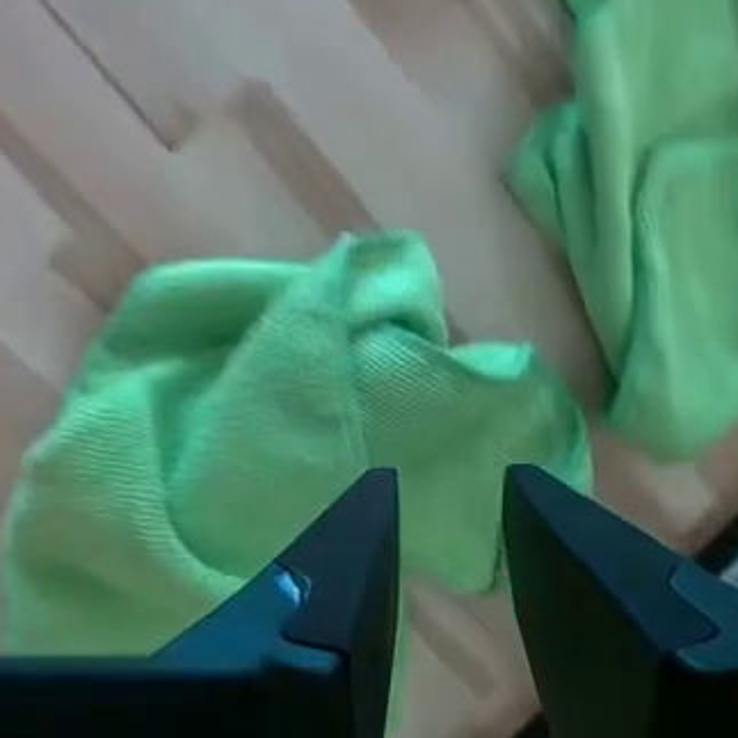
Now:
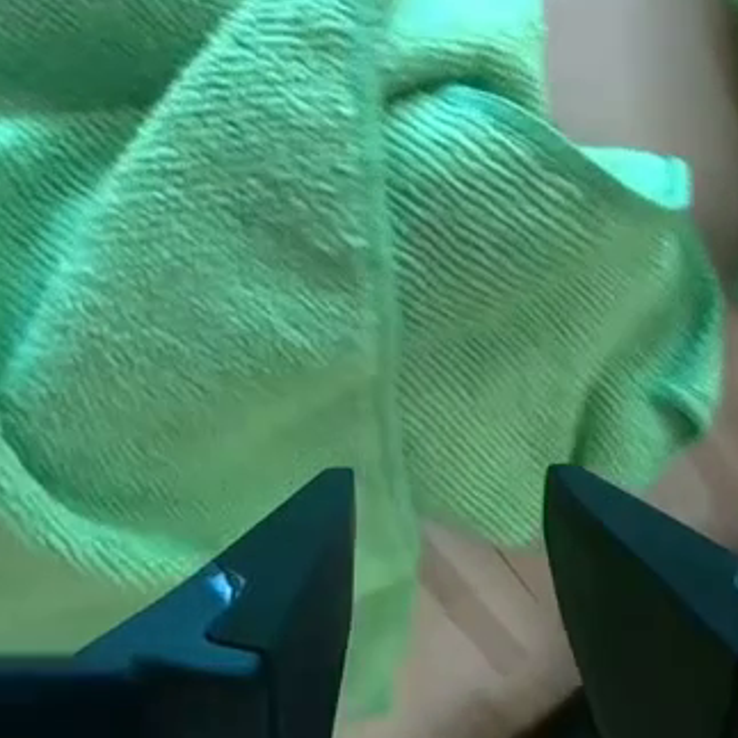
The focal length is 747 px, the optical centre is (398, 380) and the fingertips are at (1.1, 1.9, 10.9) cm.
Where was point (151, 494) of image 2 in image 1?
[244, 551]
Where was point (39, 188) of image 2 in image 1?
[181, 394]
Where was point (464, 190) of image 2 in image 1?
[393, 379]
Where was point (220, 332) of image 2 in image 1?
[272, 460]
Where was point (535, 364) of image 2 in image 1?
[464, 471]
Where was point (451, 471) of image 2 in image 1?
[421, 542]
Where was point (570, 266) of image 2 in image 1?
[465, 413]
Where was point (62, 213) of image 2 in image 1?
[193, 406]
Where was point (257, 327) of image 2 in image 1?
[291, 456]
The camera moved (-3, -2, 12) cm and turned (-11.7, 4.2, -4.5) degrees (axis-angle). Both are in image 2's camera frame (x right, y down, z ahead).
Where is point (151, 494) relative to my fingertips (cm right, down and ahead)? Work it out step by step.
Match in image 1: (244, 551)
Lens distortion: small
With the camera's turn undone = (244, 551) rotated by (11.7, -4.2, 4.5) degrees = (183, 383)
Shift in y = 383 - 494 = -111 px
Pixels from centre = 383 - 380 = 3 px
Depth = (focal length * move down - pixels from centre * move ahead) / shift = (747 * (-2) - 3 * 12) / (-111) = (-1494 - 36) / (-111) = -1530 / (-111) = 13.8 cm
Right of the camera = (x - centre x) * depth / focal length = (151 - 398) * 13.8 / 747 = -4.6 cm
Down from the camera = (y - centre y) * depth / focal length = (494 - 380) * 13.8 / 747 = 2.1 cm
Offset = (right, down, depth) - fingertips = (-4.6, 2.1, 13.8) - (1.1, 1.9, 10.9) = (-5.7, 0.2, 2.9) cm
Would the fingertips close on that exact spot? no
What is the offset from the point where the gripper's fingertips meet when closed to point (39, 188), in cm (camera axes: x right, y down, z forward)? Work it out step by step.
Match in image 1: (181, 394)
Lens distortion: small
With the camera's turn undone = (181, 394) rotated by (11.7, -4.2, 4.5) degrees = (121, 218)
Shift in x = 121 - 39 = 82 px
Pixels from centre = 121 - 398 = -277 px
Depth = (focal length * move right - pixels from centre * move ahead) / shift = (747 * (-3) - (-277) * 12) / 82 = (-2241 - (-3324)) / 82 = 1083 / 82 = 13.2 cm
Right of the camera = (x - centre x) * depth / focal length = (39 - 398) * 13.2 / 747 = -6.3 cm
Down from the camera = (y - centre y) * depth / focal length = (188 - 380) * 13.2 / 747 = -3.4 cm
Offset = (right, down, depth) - fingertips = (-6.3, -3.4, 13.2) - (1.1, 1.9, 10.9) = (-7.4, -5.3, 2.3) cm
Would the fingertips close on that exact spot? no
